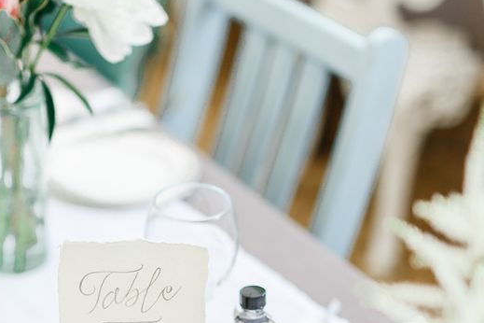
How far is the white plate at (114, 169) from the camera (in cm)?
207.0
